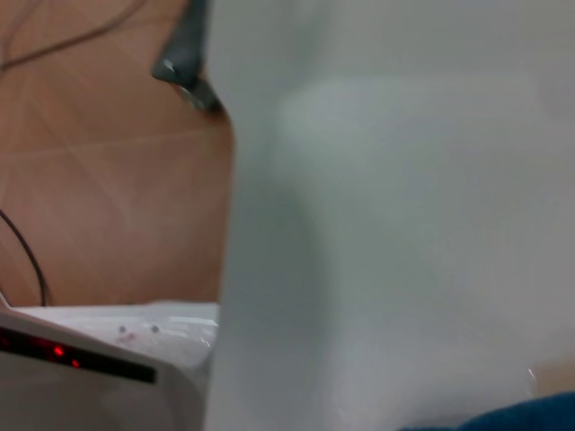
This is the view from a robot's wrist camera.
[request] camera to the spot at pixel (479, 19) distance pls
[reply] Somewhere near 26.2 cm.
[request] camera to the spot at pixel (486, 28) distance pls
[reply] Somewhere near 26.0 cm.
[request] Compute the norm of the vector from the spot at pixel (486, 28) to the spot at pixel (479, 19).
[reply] My estimate is 0.6 cm.
